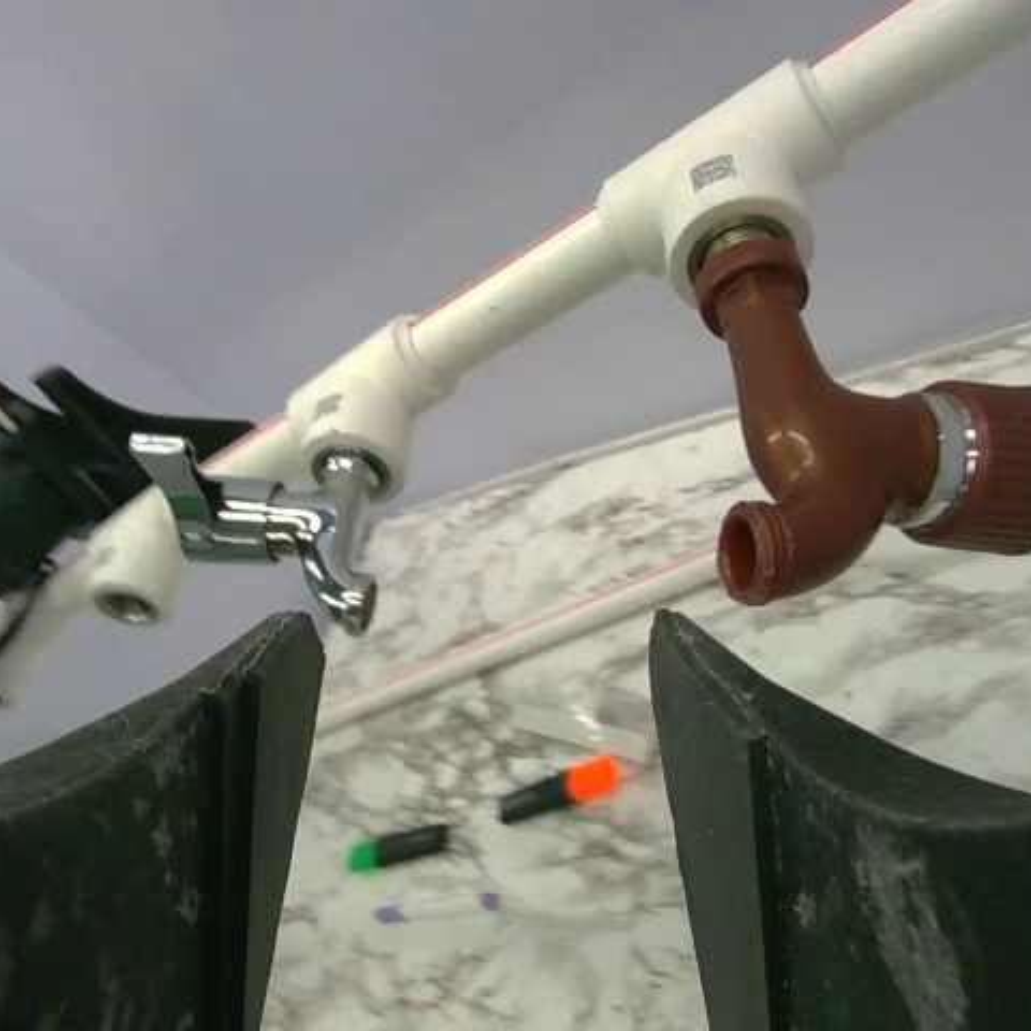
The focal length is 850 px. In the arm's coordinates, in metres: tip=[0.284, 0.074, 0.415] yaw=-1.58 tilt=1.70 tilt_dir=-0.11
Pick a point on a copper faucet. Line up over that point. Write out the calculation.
Copper faucet: pixel (976, 467)
Spot straight below the gripper: below the picture
Offset right in the picture ~ 0.083 m
Offset up in the picture ~ 0.033 m
Picture right, in the arm's axes = (cos(yaw), sin(yaw)) = (cos(-1.58), sin(-1.58)) = (-0.009, -1.000)
Picture up, in the arm's axes = (-sin(yaw), cos(yaw)) = (1.000, -0.009)
Move = offset right * picture right + offset up * picture up = 0.083 * (-0.009, -1.000) + 0.033 * (1.000, -0.009) = (0.032, -0.083) m
New position = tip + move = (0.284, 0.074) + (0.032, -0.083) = (0.316, -0.009) m
Distance to move = sqrt(0.032**2 + (-0.083)**2) = 0.089 m
Already lined up (within 0.02 m)? 0.089 >= 0.02, so no
